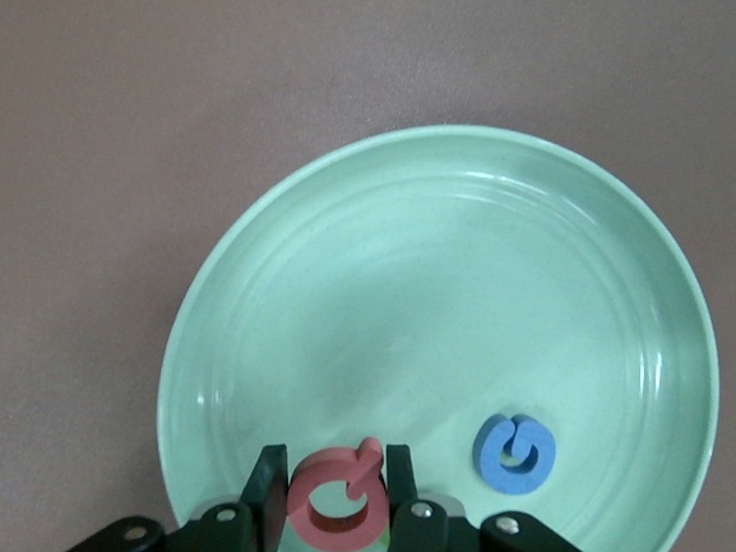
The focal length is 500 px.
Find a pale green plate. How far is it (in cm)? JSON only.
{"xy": [467, 278], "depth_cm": 18.8}
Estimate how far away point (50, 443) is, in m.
0.183
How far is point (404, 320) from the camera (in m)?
0.187
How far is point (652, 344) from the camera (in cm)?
18.9
